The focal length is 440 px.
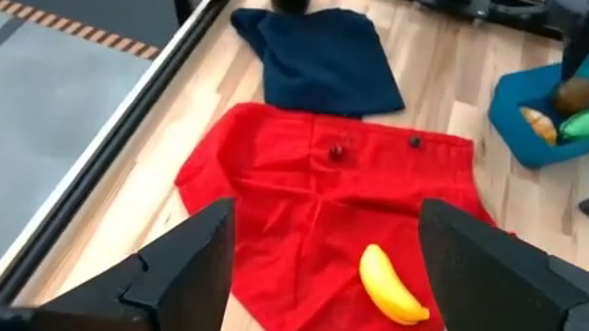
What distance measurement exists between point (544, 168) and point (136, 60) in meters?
1.64

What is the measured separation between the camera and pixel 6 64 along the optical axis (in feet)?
5.85

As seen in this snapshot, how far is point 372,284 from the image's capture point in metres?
0.49

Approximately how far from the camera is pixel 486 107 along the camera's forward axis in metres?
0.66

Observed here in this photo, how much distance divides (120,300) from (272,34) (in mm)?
660

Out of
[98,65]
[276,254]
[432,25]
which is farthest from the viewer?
[98,65]

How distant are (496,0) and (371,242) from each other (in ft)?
1.67

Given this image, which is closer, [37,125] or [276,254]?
[276,254]

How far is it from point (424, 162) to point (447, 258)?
20.94 inches

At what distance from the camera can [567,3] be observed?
495 millimetres

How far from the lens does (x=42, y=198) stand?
1.48m

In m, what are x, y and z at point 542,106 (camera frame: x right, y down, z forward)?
(0.372, -0.089, 0.651)

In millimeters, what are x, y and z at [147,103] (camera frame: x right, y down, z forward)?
(-212, -89, 629)

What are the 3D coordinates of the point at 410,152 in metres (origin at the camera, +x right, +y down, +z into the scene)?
(0.161, -0.018, 0.610)

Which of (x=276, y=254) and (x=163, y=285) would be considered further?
(x=276, y=254)

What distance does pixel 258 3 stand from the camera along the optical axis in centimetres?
75.9

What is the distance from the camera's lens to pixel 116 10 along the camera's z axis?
1.98 m

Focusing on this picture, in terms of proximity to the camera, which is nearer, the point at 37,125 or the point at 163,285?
the point at 163,285

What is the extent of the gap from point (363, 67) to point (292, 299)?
372 millimetres

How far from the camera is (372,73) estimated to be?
67.8 cm

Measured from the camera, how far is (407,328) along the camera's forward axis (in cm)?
48.6

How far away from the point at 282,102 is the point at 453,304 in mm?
559

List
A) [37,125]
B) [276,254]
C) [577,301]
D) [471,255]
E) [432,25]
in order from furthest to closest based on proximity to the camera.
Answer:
[37,125], [432,25], [276,254], [471,255], [577,301]
